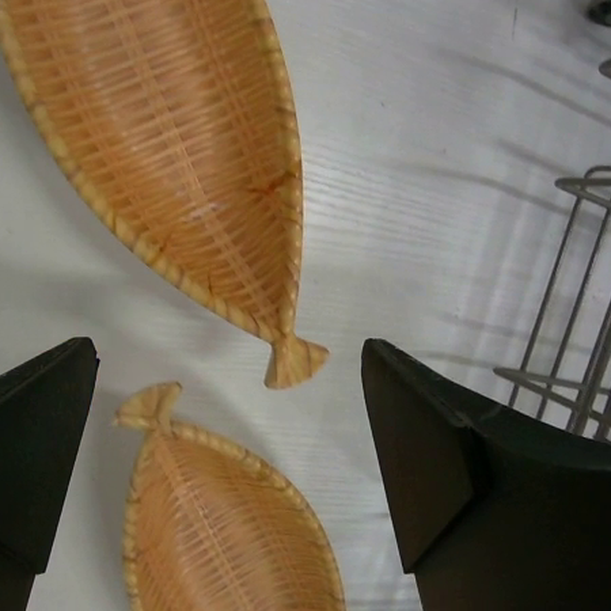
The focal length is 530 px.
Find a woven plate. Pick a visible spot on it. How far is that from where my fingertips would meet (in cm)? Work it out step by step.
Where the fingertips would meet: at (234, 350), depth ≈ 14.9 cm
Woven plate: at (145, 61), depth ≈ 23.2 cm
Ahead = object depth − fingertip depth = 23.2 − 14.9 = 8.3 cm
Right of the fingertips ≈ -4.2 cm
Down from the fingertips ≈ -11.8 cm
Straight-line distance = √(ahead² + right² + down²) = √(8.3² + (-4.2)² + (-11.8)²) = 15.0 cm
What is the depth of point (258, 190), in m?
0.246
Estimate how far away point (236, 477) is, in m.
0.273
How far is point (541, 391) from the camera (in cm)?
36.8
